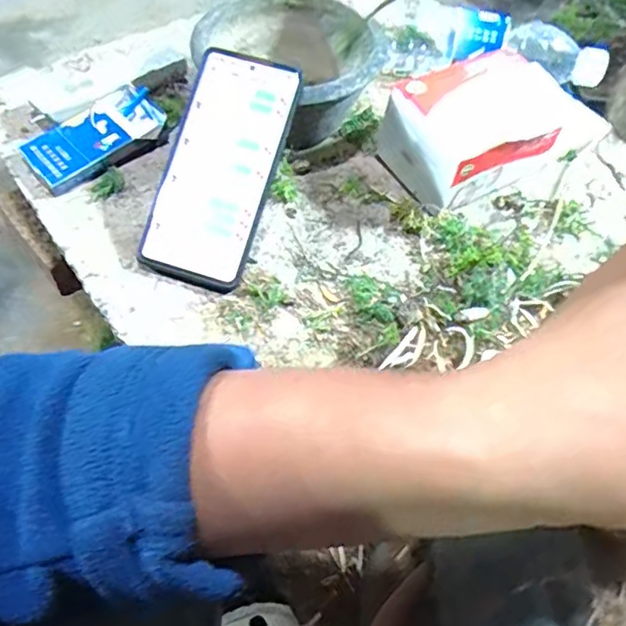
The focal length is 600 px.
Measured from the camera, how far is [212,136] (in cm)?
43.6

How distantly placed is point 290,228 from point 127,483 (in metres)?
0.309

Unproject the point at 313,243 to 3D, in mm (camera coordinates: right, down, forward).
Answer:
(0, -53, 462)

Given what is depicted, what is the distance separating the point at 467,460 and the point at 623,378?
4.1 cm

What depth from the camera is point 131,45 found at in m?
0.574

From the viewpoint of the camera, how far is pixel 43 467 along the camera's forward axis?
0.661 feet

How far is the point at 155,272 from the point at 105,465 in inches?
10.23

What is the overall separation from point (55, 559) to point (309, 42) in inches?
18.74

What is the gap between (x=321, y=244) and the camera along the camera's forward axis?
0.463 meters

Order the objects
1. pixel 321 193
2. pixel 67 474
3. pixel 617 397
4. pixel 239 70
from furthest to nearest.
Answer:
pixel 321 193, pixel 239 70, pixel 67 474, pixel 617 397

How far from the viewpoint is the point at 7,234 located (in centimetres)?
128.7

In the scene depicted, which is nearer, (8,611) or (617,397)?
(617,397)

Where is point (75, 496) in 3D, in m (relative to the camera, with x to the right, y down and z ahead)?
(-0.077, 0.059, 0.192)

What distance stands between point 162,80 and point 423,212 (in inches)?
10.31

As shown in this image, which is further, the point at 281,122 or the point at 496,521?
the point at 281,122

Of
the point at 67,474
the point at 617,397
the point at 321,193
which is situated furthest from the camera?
the point at 321,193

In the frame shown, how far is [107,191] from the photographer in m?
0.475

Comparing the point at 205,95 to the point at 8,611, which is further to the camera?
the point at 205,95

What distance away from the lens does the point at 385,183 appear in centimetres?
49.0

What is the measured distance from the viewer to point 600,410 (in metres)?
0.139

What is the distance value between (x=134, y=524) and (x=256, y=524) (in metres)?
0.038

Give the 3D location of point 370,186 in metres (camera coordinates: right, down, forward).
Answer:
(0.047, -0.104, 0.497)

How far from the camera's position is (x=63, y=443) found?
200mm
